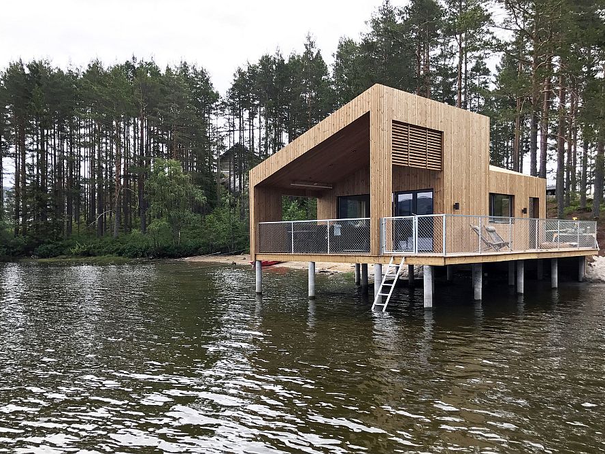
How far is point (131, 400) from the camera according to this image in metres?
7.15

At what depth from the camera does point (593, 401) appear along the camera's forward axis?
693cm

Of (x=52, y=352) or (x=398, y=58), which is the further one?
(x=398, y=58)

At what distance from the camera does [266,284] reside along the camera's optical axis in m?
23.0

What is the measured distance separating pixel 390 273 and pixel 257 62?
121 feet

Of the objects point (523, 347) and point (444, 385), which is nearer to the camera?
point (444, 385)

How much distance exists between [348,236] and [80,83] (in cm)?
4420

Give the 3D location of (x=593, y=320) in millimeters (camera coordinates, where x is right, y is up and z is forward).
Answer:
(7539, -2432, 12854)

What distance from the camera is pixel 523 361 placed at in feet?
29.7

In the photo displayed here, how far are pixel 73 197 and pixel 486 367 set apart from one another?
175 ft

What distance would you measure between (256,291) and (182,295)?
9.91 ft

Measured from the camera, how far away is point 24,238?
147 feet

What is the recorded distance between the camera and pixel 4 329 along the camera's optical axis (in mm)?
12484

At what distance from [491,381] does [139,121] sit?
48193mm

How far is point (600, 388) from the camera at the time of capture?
7502 mm

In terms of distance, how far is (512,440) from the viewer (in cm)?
564

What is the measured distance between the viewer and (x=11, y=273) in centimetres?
3021

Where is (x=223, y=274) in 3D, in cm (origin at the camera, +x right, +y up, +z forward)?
(-464, -280, 2869)

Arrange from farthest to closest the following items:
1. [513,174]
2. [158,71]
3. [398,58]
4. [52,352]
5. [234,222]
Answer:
[158,71] → [234,222] → [398,58] → [513,174] → [52,352]

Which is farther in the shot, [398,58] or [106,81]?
[106,81]

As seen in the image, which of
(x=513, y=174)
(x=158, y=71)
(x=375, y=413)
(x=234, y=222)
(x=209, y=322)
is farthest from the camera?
(x=158, y=71)

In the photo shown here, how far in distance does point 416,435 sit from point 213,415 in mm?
2653

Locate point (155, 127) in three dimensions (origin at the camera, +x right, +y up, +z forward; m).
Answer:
(-15.31, 10.34, 50.68)
